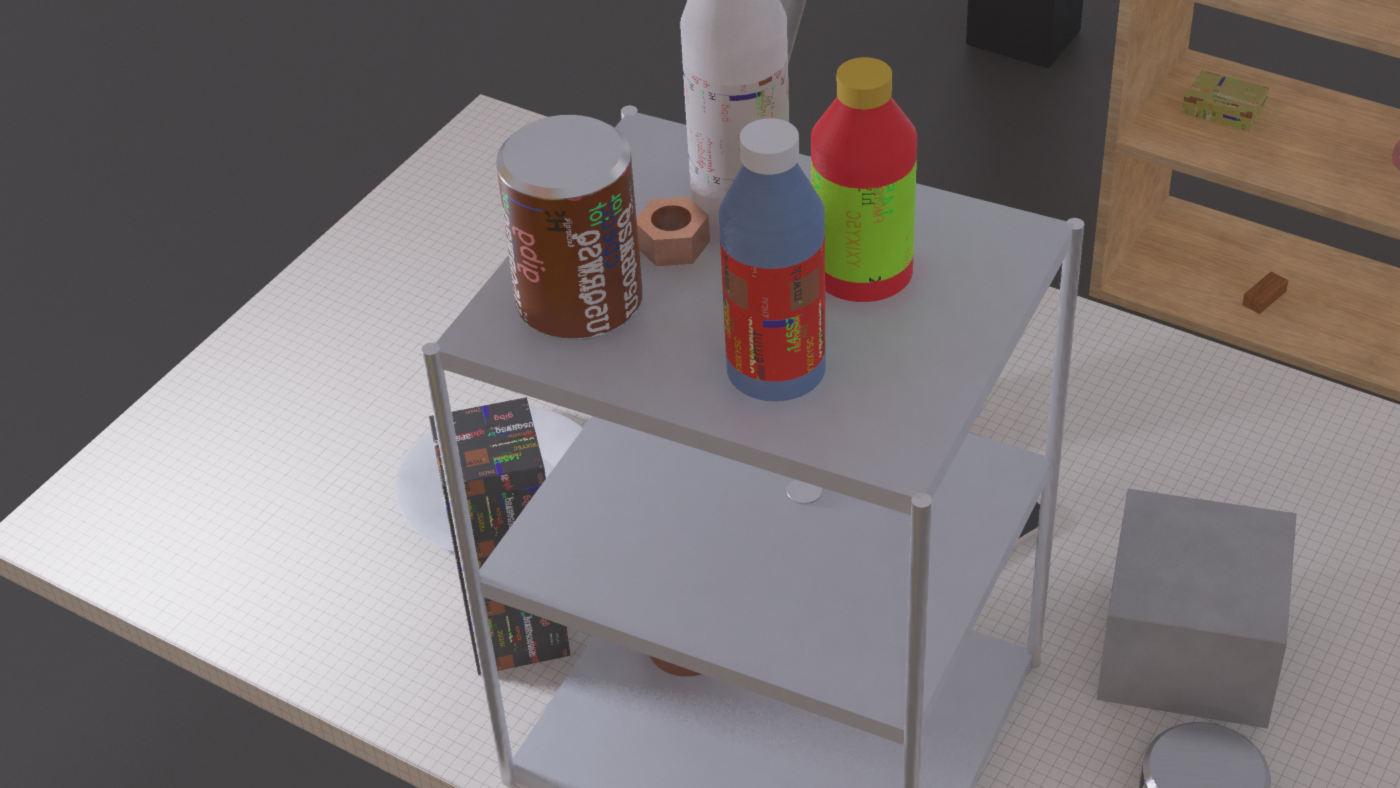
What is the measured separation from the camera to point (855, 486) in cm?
112.9

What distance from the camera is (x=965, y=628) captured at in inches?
51.38

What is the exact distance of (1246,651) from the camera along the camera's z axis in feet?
4.76

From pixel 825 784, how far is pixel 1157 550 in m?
0.29

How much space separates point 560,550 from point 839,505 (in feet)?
0.60

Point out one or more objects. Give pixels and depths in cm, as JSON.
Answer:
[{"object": "coin", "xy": [803, 492], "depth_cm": 139.2}, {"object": "nut", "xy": [672, 231], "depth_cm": 125.0}]

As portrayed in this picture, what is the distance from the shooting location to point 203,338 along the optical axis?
306.7 cm

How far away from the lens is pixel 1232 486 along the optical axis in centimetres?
167.2

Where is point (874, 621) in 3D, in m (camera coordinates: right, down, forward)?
(0.108, 0.140, 1.313)

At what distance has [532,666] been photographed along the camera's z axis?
157.3cm

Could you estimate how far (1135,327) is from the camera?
1811mm

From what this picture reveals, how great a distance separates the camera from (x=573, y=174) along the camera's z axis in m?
1.15

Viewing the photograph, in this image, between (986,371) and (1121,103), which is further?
(1121,103)

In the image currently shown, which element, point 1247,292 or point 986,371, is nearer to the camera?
point 986,371

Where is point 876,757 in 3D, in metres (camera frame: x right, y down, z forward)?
(0.123, 0.253, 1.482)

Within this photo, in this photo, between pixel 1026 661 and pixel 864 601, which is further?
pixel 1026 661

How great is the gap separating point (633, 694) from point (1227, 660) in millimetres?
418

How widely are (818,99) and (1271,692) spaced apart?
207.2 cm
